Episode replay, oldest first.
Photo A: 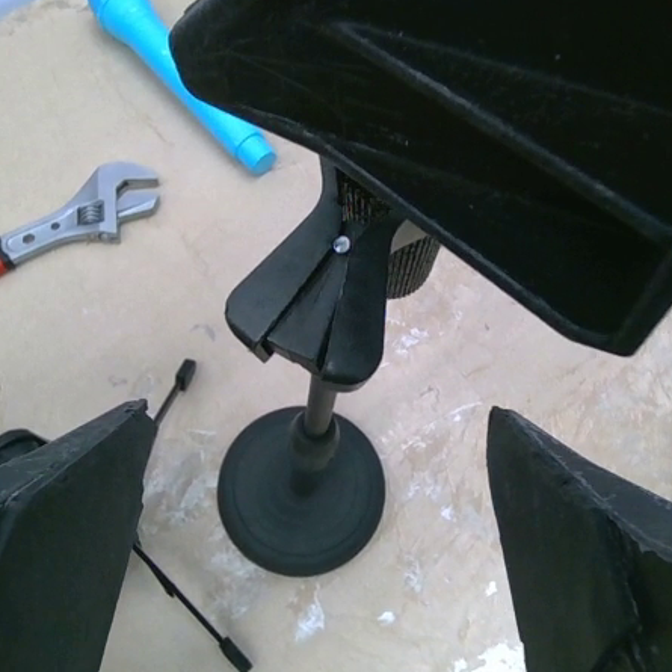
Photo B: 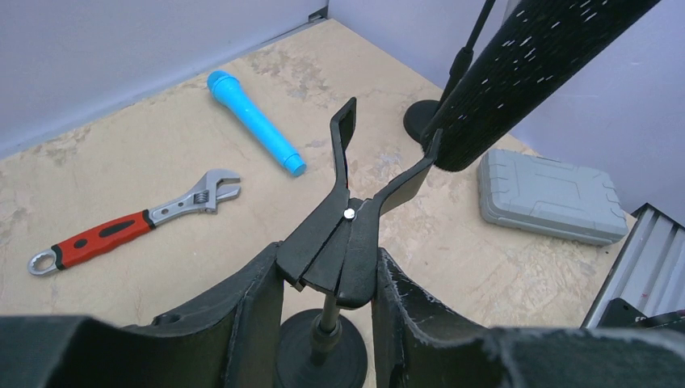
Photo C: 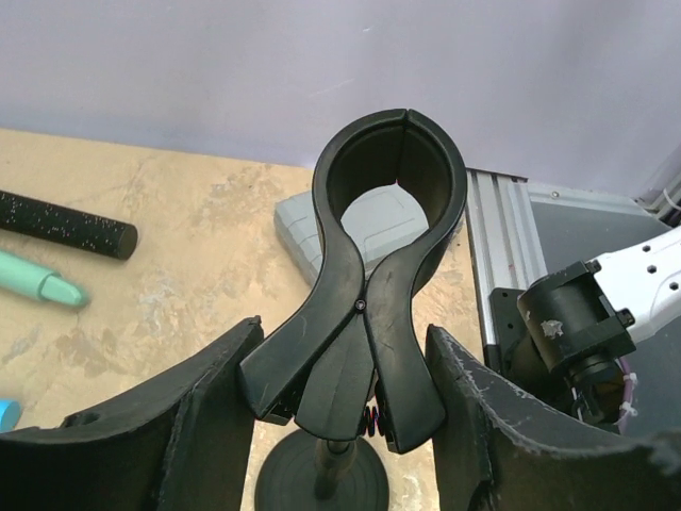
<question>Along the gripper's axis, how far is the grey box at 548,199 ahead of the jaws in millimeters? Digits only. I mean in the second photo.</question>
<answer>241</answer>
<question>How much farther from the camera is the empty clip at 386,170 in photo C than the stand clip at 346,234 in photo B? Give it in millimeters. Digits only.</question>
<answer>24</answer>
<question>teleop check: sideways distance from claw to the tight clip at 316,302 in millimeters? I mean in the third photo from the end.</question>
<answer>1 left</answer>
